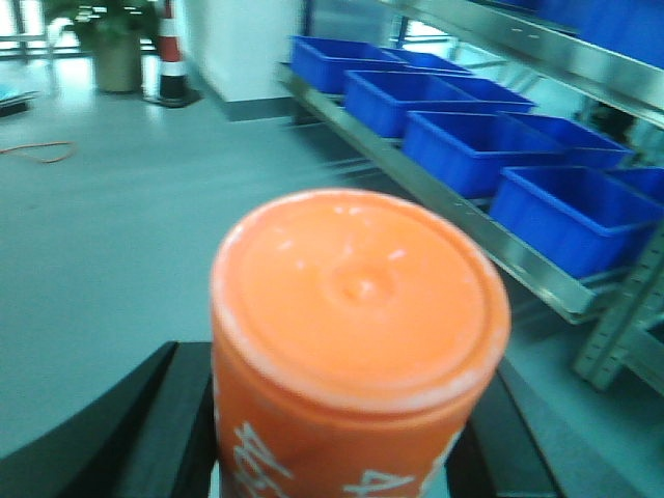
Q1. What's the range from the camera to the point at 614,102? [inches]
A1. The point at 614,102 sits 44.4in from the camera.

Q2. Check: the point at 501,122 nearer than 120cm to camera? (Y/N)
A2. N

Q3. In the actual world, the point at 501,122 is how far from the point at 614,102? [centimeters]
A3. A straight line from the point at 501,122 to the point at 614,102 would be 87.3cm long.

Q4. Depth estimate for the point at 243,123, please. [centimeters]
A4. The point at 243,123 has a depth from the camera of 272.0cm.

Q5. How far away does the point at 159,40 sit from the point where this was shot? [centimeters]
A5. The point at 159,40 sits 269.4cm from the camera.

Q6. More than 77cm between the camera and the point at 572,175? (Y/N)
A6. Y

